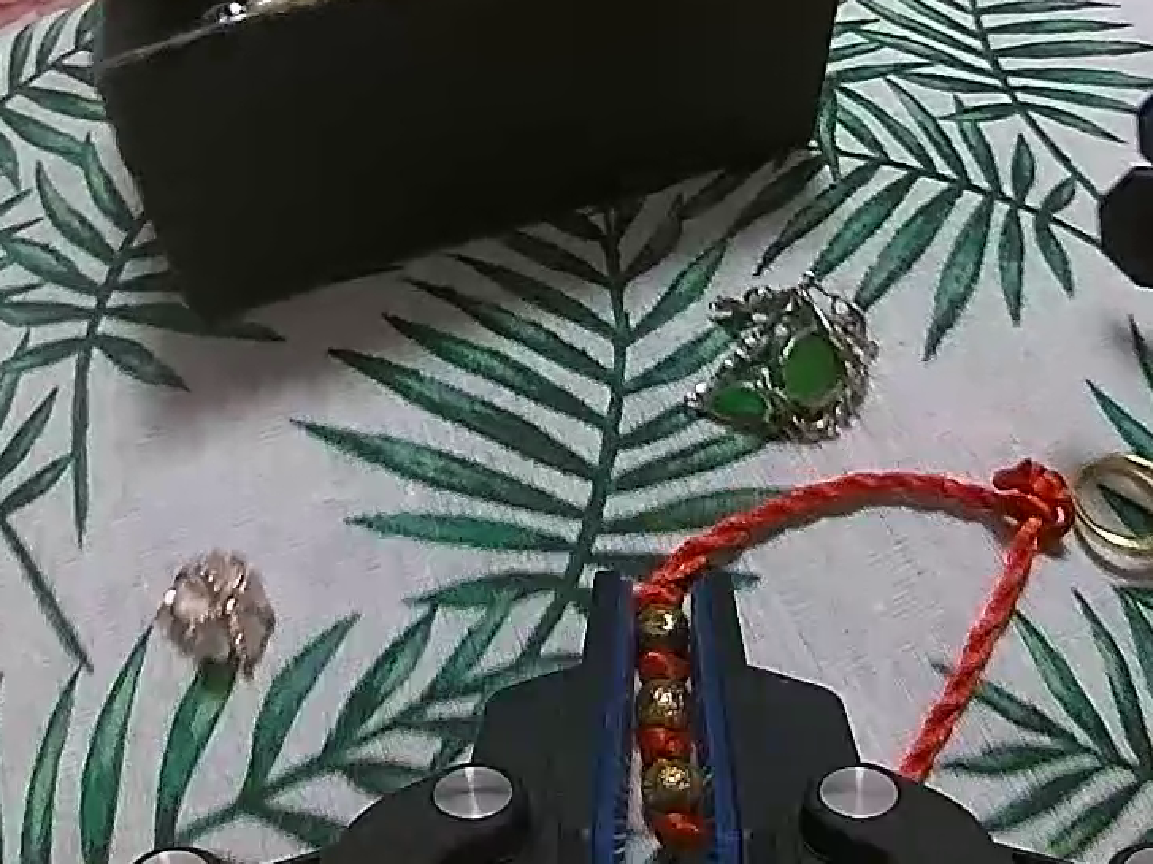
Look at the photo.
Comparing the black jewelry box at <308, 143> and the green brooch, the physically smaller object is the green brooch.
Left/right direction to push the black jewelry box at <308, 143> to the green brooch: right.
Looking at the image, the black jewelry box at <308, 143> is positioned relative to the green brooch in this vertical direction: up.
